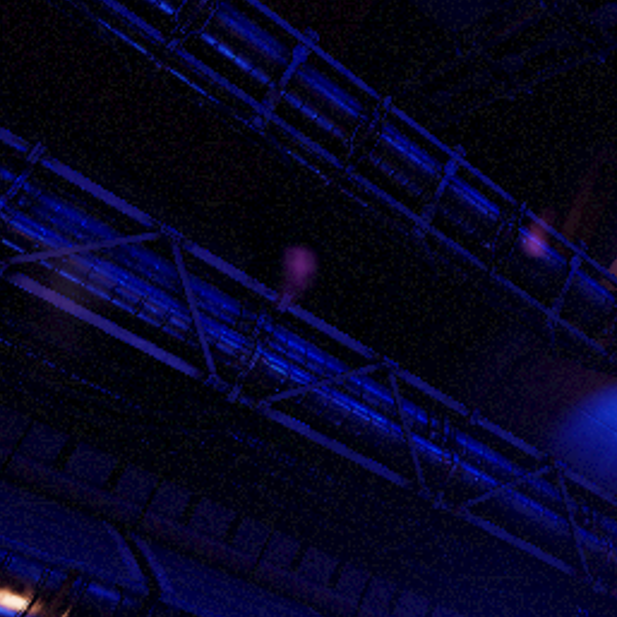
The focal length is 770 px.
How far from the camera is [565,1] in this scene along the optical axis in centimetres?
2200

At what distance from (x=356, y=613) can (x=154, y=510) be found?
503 centimetres

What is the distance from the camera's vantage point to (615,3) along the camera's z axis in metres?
21.2

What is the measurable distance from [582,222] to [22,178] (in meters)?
29.5

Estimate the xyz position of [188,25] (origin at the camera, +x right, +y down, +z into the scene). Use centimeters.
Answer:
(-267, -673, 1831)

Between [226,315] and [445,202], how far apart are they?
7938 mm

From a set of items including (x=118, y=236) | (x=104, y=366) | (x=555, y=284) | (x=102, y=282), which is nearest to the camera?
(x=102, y=282)

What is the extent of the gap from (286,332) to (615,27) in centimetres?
1503

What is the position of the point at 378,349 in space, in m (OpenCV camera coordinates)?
(4.09, 2.06, 41.98)

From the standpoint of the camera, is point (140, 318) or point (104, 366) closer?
point (140, 318)

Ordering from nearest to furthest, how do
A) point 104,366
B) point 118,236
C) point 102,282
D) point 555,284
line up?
1. point 102,282
2. point 118,236
3. point 104,366
4. point 555,284

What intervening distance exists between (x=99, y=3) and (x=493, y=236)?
452 inches

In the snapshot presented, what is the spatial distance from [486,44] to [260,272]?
17.0 m

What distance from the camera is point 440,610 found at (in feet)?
58.9

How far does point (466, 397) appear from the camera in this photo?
2837cm

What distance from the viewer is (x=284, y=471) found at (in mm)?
16778

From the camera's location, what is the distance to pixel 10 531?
1086cm

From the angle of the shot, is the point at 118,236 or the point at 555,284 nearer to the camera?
the point at 118,236

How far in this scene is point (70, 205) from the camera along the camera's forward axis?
15.1 meters

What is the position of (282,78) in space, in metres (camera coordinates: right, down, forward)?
(-0.52, -5.68, 18.70)

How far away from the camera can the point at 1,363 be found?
14.8 meters

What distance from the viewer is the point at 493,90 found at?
95.5 ft
